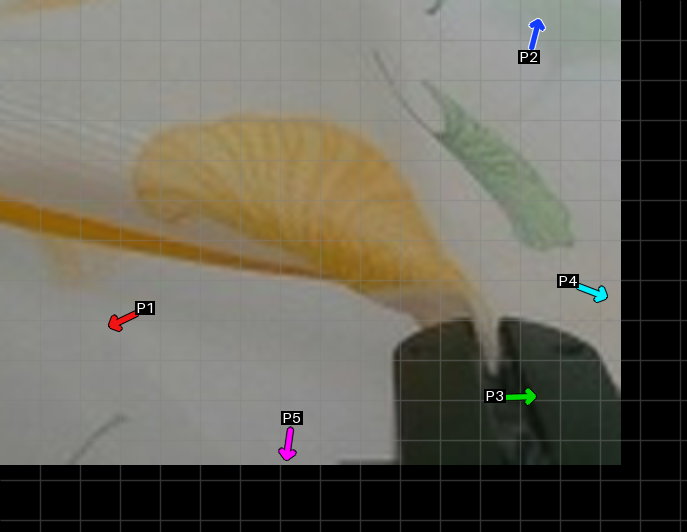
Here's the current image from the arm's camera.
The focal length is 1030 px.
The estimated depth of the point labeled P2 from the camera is 30 centimetres.
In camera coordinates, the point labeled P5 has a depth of 22 centimetres.
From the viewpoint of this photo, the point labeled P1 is 25 centimetres away.
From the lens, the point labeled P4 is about 24 centimetres away.
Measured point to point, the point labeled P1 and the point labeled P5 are 6 centimetres apart.
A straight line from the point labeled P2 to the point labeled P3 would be 22 centimetres long.
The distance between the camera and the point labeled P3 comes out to 10 centimetres.
